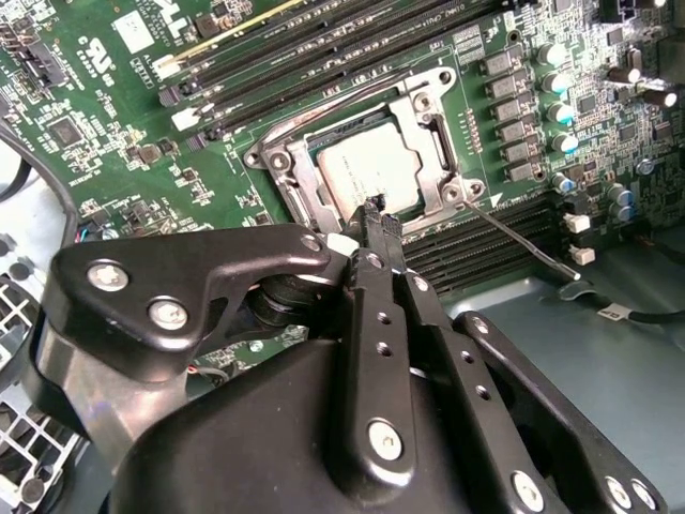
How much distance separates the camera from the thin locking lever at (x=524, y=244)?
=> Roughly 222 mm from the viewpoint.
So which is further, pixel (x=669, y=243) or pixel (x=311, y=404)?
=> Pixel (x=669, y=243), I'd say.
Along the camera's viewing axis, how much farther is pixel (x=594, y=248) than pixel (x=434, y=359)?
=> It's 135 mm farther away.
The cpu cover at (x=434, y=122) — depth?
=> The cpu cover at (x=434, y=122) sits about 193 mm away.
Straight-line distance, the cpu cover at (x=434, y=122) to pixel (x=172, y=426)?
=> Straight line: 171 mm.
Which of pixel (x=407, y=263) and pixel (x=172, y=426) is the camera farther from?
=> Pixel (x=407, y=263) sits farther back.
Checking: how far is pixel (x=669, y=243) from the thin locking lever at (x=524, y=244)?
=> roughly 74 mm
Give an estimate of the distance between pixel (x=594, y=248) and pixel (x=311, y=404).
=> approx 214 mm
